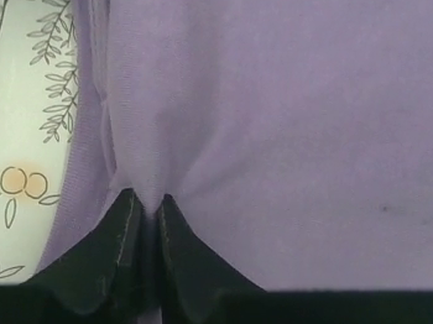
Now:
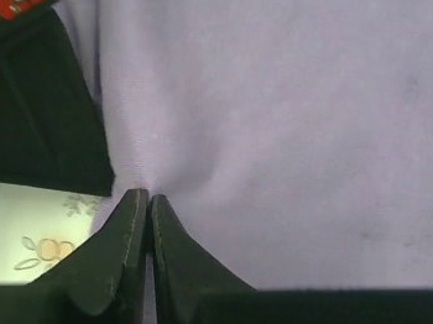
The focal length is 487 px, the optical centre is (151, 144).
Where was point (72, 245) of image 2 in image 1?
[45, 179]
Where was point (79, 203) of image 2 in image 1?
[60, 128]
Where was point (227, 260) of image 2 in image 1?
[234, 214]
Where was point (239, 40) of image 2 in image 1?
out of view
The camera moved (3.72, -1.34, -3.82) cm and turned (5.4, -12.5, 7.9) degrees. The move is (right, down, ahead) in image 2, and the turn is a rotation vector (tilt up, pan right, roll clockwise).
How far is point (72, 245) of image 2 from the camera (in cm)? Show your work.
In image 1: (45, 179)
Lens distortion: small
Corrected for the turn = (45, 179) rotated by (-5.4, 12.5, -7.9) degrees = (161, 231)
Parallax in x = 161 - 72 = 89 px
Pixels from centre = 161 - 151 = 10 px
Depth = (focal length * move right - pixels from centre * move ahead) / parallax = (487 * 3.72 - 10 * (-3.82)) / 89 = (1811.64 - (-38.2)) / 89 = 1849.84 / 89 = 20.8 cm
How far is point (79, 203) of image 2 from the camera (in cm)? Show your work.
In image 1: (60, 128)
Lens distortion: small
Corrected for the turn = (60, 128) rotated by (-5.4, 12.5, -7.9) degrees = (169, 179)
Parallax in x = 169 - 79 = 90 px
Pixels from centre = 169 - 151 = 18 px
Depth = (focal length * move right - pixels from centre * move ahead) / parallax = (487 * 3.72 - 18 * (-3.82)) / 90 = (1811.64 - (-68.76)) / 90 = 1880.4 / 90 = 20.9 cm
